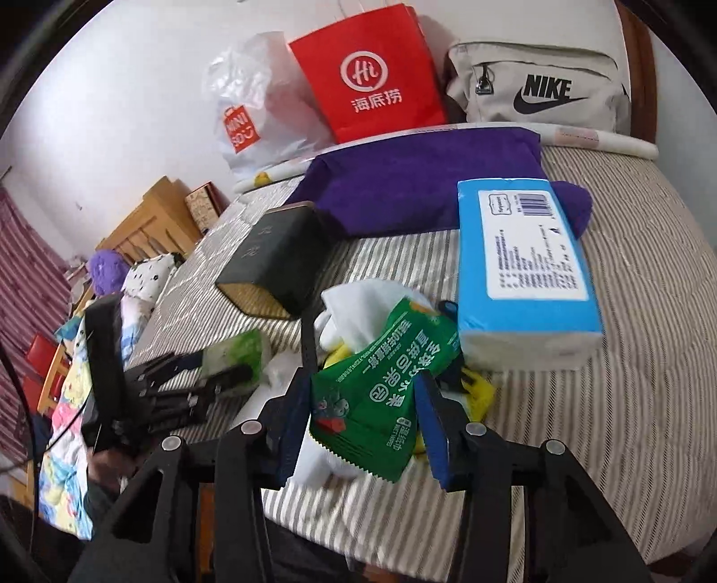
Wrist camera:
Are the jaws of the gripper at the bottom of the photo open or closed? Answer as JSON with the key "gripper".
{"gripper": "open"}
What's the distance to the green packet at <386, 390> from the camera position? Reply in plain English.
Relative to the camera, the green packet at <386, 390> sits at a depth of 4.6 inches.
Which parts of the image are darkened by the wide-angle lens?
The corners
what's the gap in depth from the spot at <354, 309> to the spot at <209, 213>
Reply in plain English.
Seen from the camera, the spot at <209, 213> lies further off than the spot at <354, 309> by about 25.7 inches.
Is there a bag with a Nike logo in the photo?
Yes, there is a bag with a Nike logo.
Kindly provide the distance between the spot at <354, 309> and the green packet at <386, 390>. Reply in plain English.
A straight line from the spot at <354, 309> to the green packet at <386, 390> would be 3.1 inches long.
